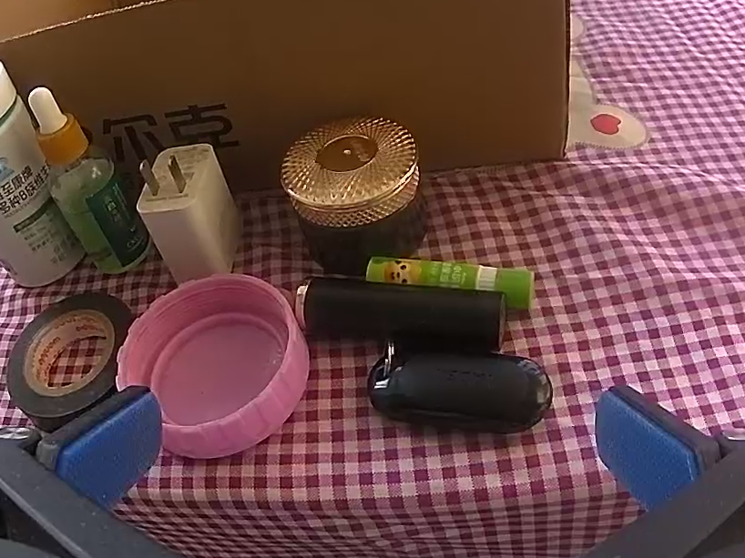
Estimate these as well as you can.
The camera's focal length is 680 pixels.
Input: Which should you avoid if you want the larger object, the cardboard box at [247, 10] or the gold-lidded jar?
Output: the gold-lidded jar
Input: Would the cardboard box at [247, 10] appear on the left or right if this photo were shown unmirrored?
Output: left
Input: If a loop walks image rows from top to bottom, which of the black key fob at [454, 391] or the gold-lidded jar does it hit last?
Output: the black key fob
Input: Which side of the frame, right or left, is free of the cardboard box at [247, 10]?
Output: right
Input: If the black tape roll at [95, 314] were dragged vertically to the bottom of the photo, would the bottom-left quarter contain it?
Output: yes
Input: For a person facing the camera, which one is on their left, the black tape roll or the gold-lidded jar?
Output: the gold-lidded jar
